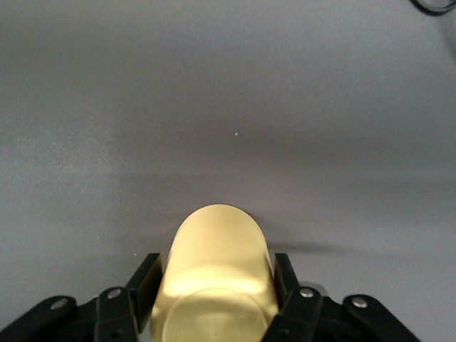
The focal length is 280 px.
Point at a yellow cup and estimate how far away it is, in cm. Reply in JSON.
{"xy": [216, 297], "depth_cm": 11.3}
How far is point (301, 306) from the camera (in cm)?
10.4
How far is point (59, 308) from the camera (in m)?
0.102
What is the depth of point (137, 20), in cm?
18.8
